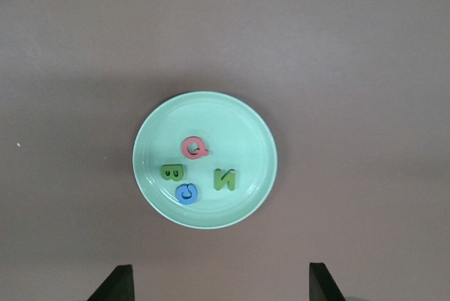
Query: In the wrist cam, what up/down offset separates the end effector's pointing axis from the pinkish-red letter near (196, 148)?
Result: 4.6 cm up.
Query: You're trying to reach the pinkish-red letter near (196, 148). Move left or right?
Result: Left.
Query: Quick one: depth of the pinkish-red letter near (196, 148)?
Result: 42.3 cm.
